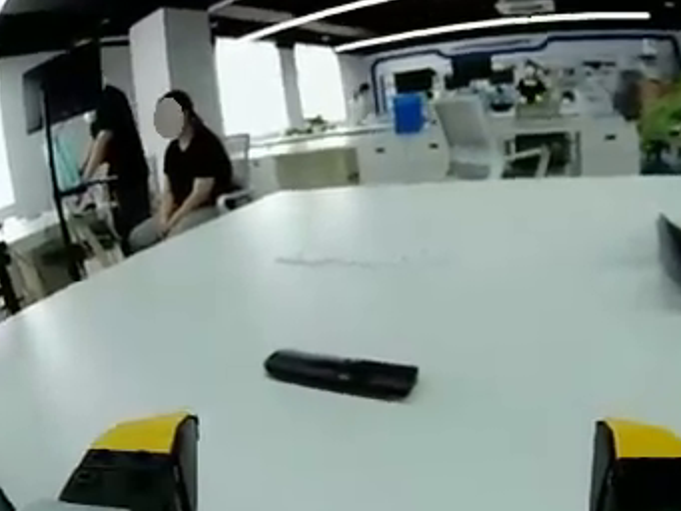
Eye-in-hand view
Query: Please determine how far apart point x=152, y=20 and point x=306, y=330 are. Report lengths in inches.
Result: Close to 161.6 inches.
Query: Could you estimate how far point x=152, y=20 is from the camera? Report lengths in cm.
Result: Roughly 334.1 centimeters from the viewpoint.
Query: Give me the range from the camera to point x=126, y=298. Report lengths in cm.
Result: Roughly 66.3 centimeters from the viewpoint.
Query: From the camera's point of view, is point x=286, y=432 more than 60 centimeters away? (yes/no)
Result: No
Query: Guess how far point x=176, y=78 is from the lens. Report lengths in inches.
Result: 139.0 inches, roughly.
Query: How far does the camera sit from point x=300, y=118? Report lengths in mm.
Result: 4907 millimeters or so.
